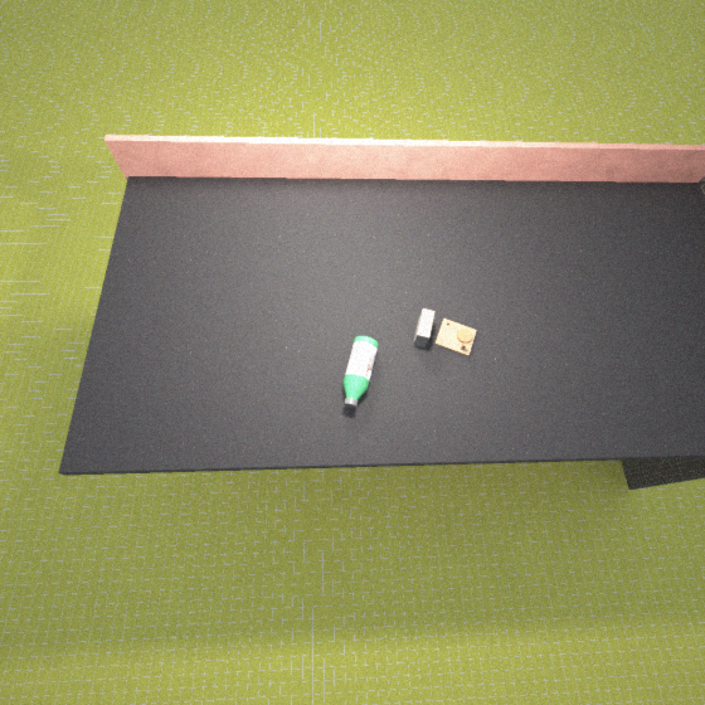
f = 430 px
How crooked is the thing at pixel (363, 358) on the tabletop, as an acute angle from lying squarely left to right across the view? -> roughly 76 deg
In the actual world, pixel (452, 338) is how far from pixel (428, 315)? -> roughly 0.093 m
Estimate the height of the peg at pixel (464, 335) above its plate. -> roughly 0.008 m
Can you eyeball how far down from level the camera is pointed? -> roughly 66 deg
